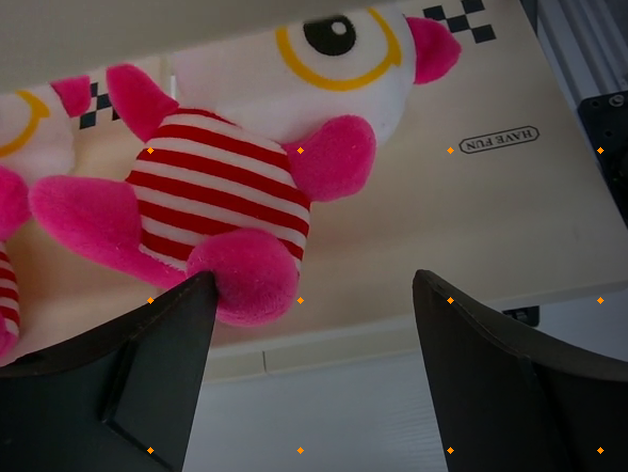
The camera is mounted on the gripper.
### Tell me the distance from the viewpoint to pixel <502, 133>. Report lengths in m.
0.225 metres

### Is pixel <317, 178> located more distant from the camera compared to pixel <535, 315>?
no

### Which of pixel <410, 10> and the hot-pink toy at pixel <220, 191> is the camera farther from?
pixel <410, 10>

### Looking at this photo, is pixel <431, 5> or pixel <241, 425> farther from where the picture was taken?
pixel <241, 425>

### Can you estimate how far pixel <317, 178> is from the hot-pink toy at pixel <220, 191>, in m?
0.039 metres

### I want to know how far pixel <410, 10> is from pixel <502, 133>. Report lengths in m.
0.107 metres

